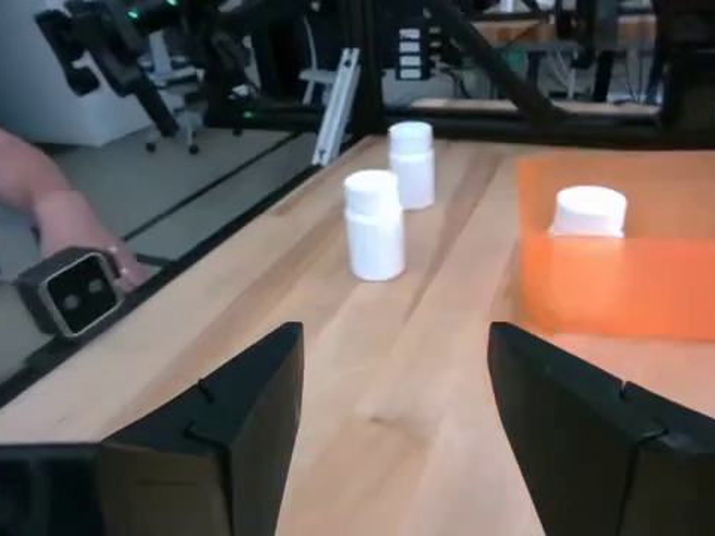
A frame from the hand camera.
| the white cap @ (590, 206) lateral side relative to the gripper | right |
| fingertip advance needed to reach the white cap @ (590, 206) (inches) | 6.4 |
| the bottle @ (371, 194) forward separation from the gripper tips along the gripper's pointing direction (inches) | 8.4 |
